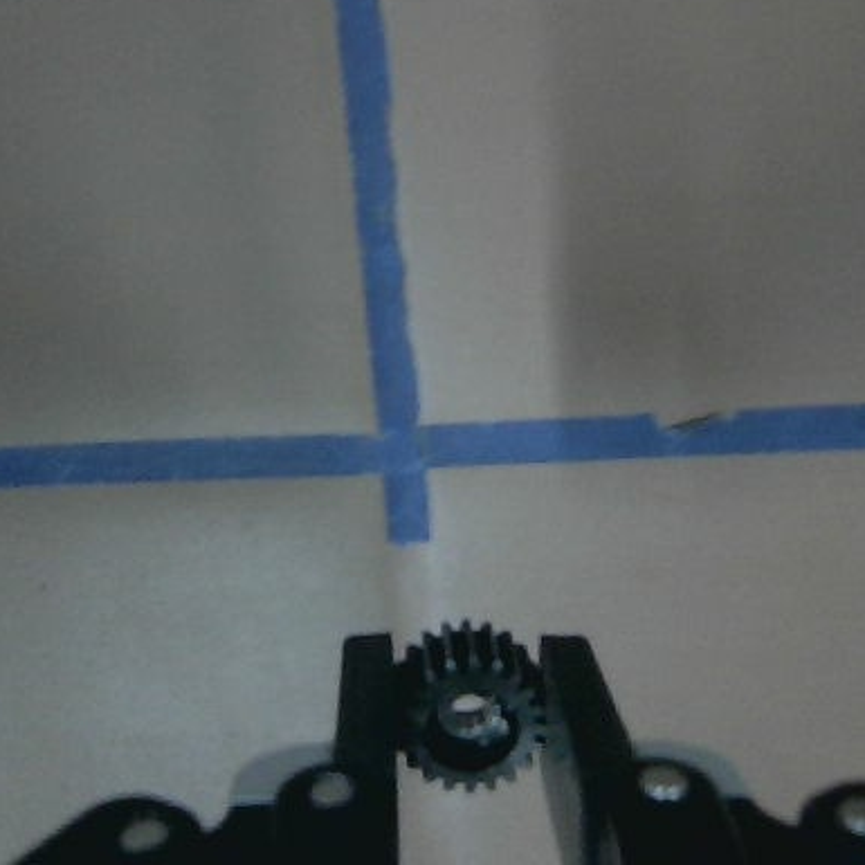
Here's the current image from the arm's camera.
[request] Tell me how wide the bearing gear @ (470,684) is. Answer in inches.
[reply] approximately 0.7 inches
